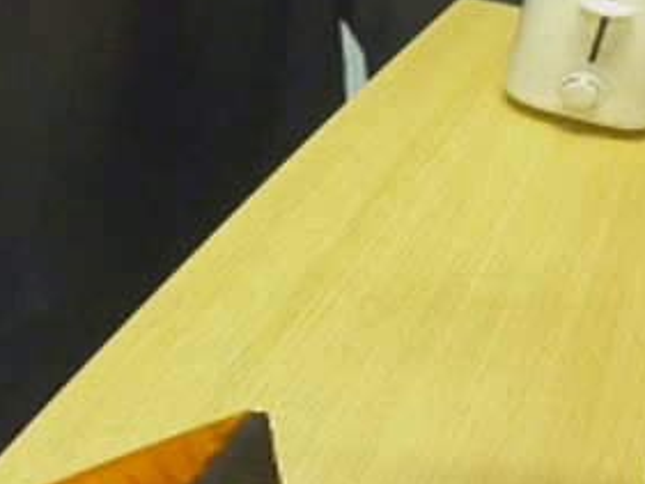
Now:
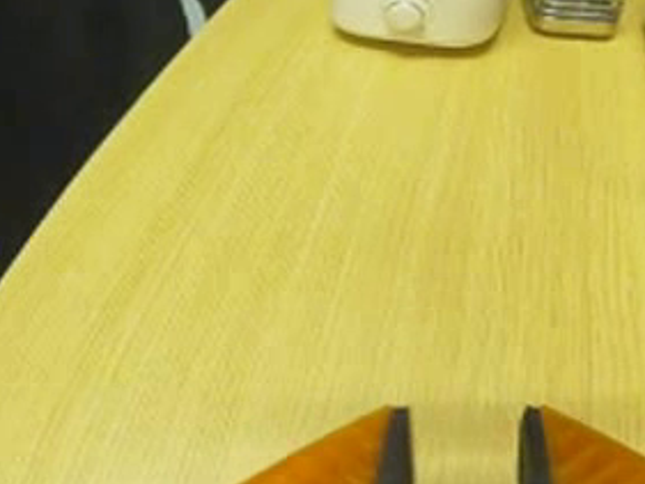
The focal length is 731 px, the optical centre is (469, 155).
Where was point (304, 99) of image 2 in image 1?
[469, 164]
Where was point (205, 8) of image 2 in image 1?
[370, 56]
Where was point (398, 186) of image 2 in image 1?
[556, 262]
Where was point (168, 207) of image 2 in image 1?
[324, 254]
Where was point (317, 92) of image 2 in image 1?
[483, 159]
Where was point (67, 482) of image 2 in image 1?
out of view
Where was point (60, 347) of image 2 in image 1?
[194, 379]
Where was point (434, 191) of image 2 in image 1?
[591, 271]
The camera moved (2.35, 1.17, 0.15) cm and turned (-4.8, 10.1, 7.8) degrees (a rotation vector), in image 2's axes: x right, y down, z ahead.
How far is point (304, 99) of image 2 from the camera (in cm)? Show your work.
In image 1: (469, 164)
Lens distortion: too large to triangulate
Depth by eye ≈ 47.2 cm
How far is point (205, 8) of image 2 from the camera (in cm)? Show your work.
In image 1: (370, 56)
Lens distortion: too large to triangulate
Depth by eye ≈ 78.1 cm
